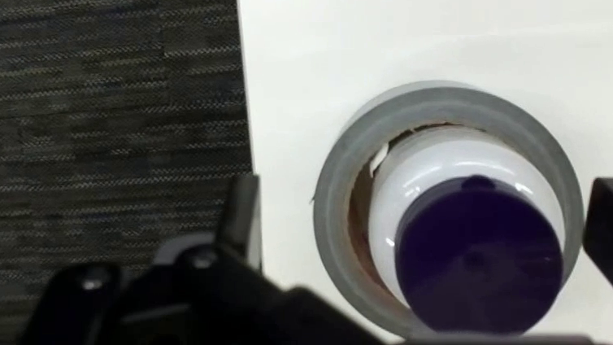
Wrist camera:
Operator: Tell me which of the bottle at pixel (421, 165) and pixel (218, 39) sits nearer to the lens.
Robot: bottle at pixel (421, 165)
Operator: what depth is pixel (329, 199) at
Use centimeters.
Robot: 24.0
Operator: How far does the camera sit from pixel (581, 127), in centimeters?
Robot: 26.6
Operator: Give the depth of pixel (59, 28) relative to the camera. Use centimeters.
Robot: 105.9
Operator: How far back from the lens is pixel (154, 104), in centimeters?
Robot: 106.8
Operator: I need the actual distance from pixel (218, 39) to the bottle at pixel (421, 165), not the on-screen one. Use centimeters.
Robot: 88.9
